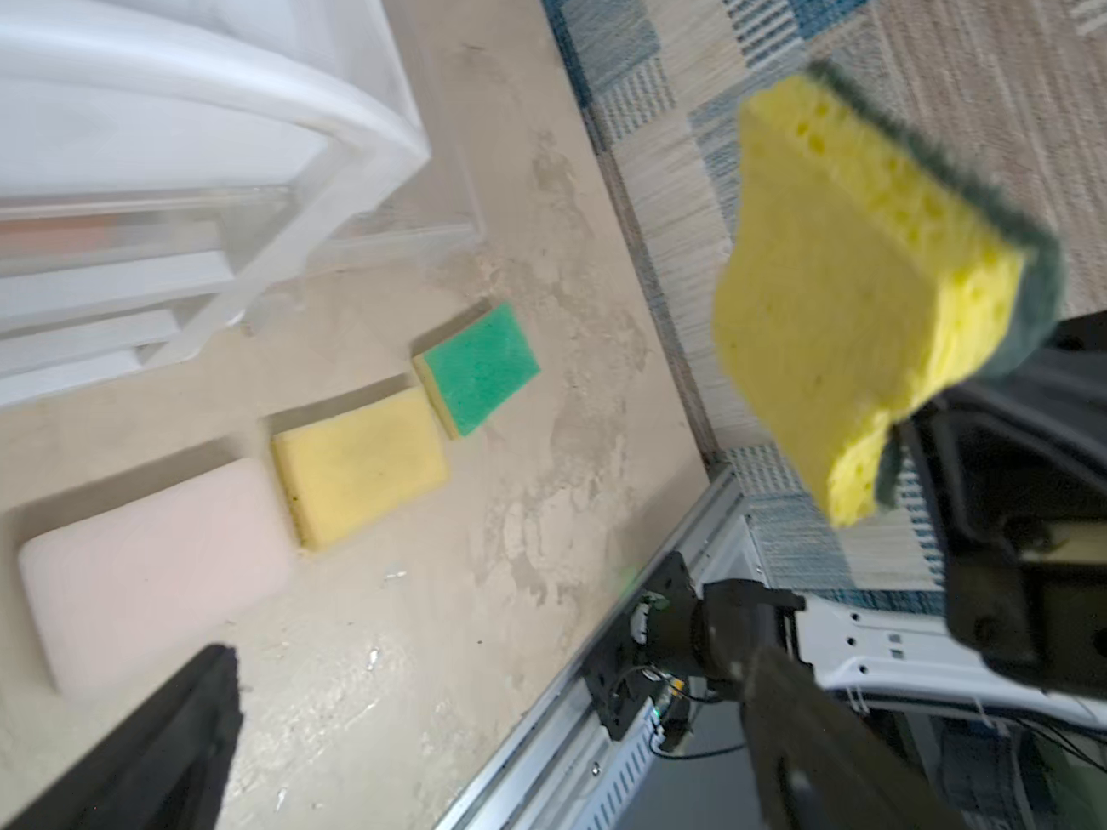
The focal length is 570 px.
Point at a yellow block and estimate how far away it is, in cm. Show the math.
Pixel: (358, 462)
Edge pixels: (345, 413), (381, 516)
Span in pixels = sqrt((381 - 345)**2 + (516 - 413)**2) = 109 px
Actual span ~ 6.8 cm
Distance from the camera = focal length * actual span / span in pixels = 570 * 6.8 / 109 = 35.6 cm
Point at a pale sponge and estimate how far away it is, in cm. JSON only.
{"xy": [143, 575], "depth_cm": 28.0}
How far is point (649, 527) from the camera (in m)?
0.612
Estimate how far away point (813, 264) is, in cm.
12.9
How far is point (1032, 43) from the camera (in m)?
0.522
